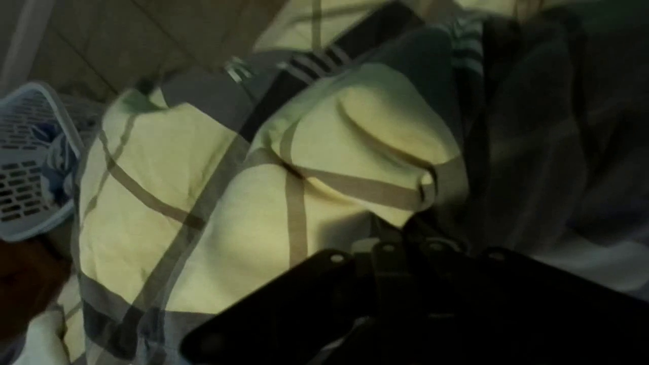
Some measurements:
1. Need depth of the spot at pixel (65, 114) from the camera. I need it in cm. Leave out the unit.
119
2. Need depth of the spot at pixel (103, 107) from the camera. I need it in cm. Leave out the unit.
140
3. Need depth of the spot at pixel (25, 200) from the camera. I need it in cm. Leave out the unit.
146
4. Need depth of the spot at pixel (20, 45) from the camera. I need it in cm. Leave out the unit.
144
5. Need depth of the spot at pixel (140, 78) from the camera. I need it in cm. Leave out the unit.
135
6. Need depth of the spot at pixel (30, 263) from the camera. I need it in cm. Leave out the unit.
153
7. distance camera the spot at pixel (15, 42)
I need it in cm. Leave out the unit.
143
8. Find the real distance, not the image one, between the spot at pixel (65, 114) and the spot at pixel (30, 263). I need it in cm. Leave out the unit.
75
